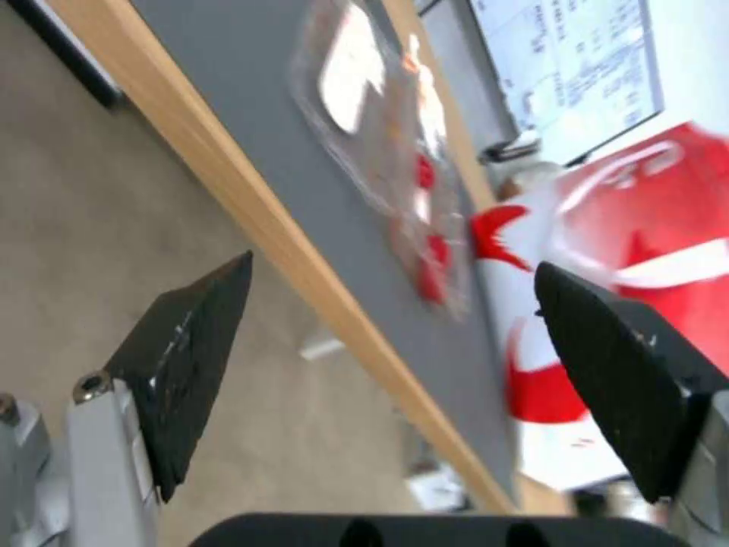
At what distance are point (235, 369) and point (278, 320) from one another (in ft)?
0.761

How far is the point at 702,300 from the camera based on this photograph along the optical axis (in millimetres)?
339

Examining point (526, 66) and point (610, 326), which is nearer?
point (610, 326)

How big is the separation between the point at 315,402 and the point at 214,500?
17.35 inches

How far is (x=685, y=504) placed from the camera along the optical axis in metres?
0.073

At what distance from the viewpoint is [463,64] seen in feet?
9.376

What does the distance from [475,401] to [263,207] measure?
26.9 cm

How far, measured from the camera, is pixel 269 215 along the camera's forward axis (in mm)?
194

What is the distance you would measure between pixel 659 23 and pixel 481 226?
274.0 centimetres

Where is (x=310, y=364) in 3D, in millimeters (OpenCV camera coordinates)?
(-192, 236, 1321)

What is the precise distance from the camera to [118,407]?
0.227ft

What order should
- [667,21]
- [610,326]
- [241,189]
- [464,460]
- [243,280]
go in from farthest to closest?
1. [667,21]
2. [464,460]
3. [241,189]
4. [243,280]
5. [610,326]

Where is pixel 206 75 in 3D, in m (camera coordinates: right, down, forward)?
(-0.072, -0.069, 0.168)

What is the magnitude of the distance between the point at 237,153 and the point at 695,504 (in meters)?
0.181

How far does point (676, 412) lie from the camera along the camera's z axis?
0.237 feet

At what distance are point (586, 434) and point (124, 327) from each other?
2.968 ft

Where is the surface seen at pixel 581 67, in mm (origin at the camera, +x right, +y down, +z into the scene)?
(1559, -1120, 2621)

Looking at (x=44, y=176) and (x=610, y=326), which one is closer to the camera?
(x=610, y=326)

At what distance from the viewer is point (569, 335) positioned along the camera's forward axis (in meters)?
0.106

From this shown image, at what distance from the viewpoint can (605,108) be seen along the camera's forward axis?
273.6 cm

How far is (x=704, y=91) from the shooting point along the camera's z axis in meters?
2.519

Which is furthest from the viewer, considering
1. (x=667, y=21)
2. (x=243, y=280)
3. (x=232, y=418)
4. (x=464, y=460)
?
(x=667, y=21)

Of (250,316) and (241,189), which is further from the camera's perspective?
(250,316)
